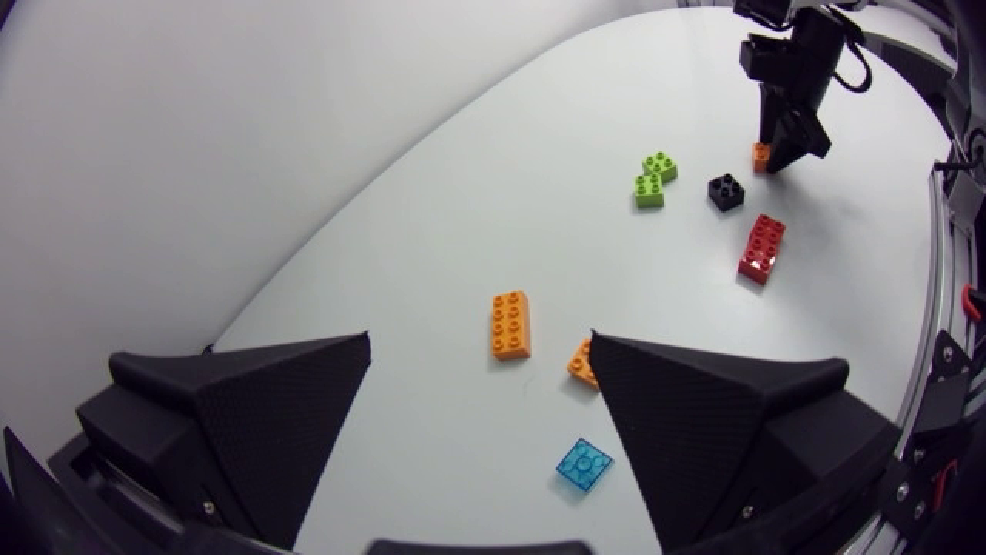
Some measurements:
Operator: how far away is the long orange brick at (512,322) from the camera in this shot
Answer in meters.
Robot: 0.318
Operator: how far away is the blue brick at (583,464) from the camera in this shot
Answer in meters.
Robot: 0.213
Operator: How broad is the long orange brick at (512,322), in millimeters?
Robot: 36
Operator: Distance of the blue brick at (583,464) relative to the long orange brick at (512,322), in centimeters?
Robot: 14.5
